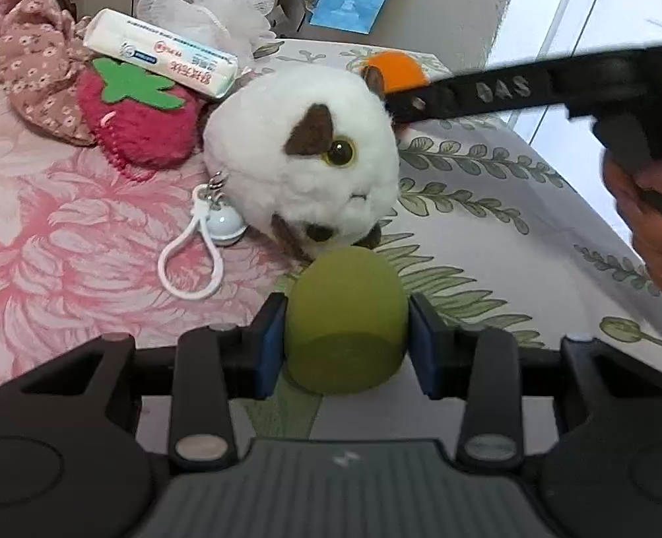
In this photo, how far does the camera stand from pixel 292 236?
0.183 m

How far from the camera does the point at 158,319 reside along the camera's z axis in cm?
17.1

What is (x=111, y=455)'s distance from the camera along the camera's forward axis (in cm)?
6.1

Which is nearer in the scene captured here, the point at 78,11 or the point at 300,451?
the point at 300,451

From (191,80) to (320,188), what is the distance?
0.102 metres

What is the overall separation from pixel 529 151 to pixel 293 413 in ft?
0.852

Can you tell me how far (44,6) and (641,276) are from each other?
0.369m

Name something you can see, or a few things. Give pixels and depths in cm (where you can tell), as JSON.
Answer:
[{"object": "red strawberry plush", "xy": [136, 120], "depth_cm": 20.0}, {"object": "tissue pack", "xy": [163, 53], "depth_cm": 21.0}, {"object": "olive-green egg-shaped sponge", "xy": [346, 311], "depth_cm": 13.6}, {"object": "flowered bedspread", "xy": [8, 245], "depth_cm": 17.0}, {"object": "white mesh puff", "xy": [212, 11]}, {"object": "white plush animal", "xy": [301, 160], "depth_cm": 16.2}]

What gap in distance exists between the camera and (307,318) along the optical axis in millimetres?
138

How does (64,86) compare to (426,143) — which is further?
(426,143)

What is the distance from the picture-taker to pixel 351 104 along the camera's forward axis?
163 mm

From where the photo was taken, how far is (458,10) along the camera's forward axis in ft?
1.871

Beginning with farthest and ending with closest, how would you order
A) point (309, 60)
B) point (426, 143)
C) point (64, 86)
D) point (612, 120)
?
1. point (309, 60)
2. point (426, 143)
3. point (64, 86)
4. point (612, 120)

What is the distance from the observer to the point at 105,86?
20.0 centimetres

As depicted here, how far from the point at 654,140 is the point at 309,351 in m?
0.148

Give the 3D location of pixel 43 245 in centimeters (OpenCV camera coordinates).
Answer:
(-11.6, -0.6, 17.6)

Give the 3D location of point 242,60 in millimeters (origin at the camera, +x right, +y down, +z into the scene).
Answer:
(-55, -125, 276)

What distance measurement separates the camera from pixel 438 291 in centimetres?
21.1
